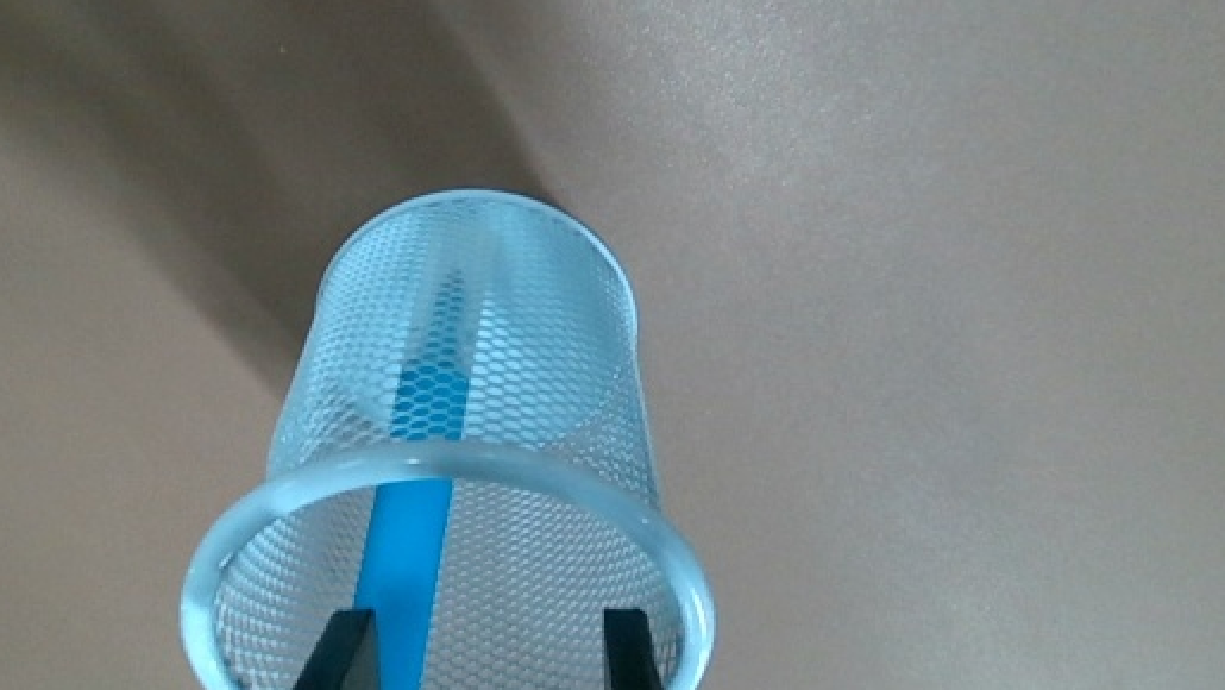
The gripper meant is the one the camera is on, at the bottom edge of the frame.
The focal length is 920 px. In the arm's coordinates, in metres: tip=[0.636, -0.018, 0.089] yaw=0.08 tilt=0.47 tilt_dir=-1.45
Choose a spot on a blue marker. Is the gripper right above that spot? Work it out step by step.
Blue marker: pixel (403, 569)
Where the gripper would land: (492, 361)
Error right in the picture ≈ -0.015 m
Error up in the picture ≈ 0.009 m, ignoring height (the point only appears below the landing spot because of the viewpoint)
Picture right, in the arm's axes = (cos(yaw), sin(yaw)) = (cos(0.08), sin(0.08)) = (0.997, 0.080)
Picture up, in the arm's axes = (-sin(yaw), cos(yaw)) = (-0.080, 0.997)
Move = error right × picture right + error up × picture up = -0.015 × (0.997, 0.080) + 0.009 × (-0.080, 0.997) = (-0.016, 0.008) m
Target = tip + move = (0.636, -0.018) + (-0.016, 0.008) = (0.620, -0.010) m
Distance to move = √((-0.016)² + 0.008²) = 0.018 m
Lined up (within 0.02 m)? 0.018 < 0.02, so yes
